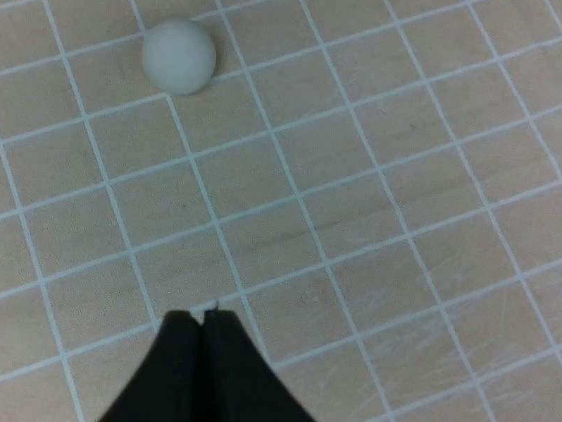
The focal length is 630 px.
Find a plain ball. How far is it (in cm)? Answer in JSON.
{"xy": [179, 46], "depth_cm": 32.6}
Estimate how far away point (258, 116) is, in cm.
35.5
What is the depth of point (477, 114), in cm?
36.3
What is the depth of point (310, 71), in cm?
36.5
